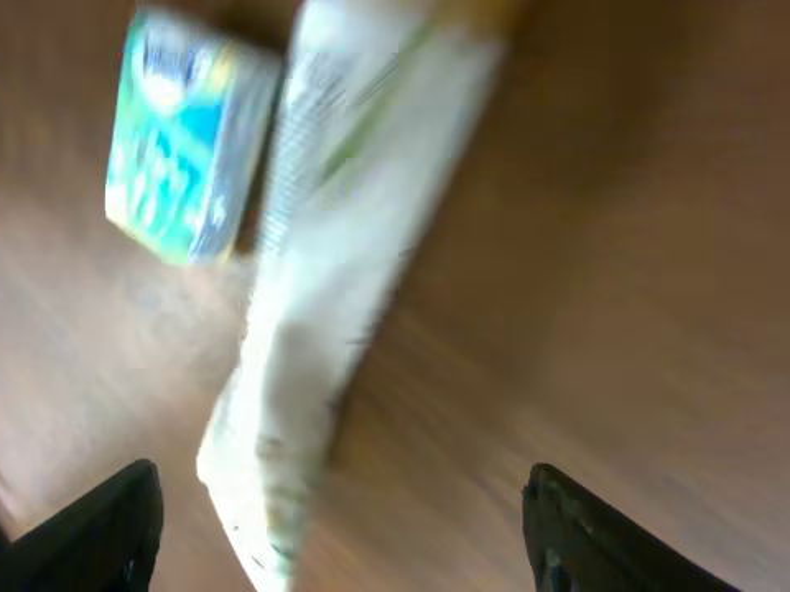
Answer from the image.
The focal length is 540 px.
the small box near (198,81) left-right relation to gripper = left
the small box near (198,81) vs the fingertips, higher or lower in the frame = higher
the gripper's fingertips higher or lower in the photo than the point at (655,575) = higher
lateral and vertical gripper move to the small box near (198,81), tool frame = left: 45 millimeters, up: 63 millimeters
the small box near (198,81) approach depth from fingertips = 108 millimeters
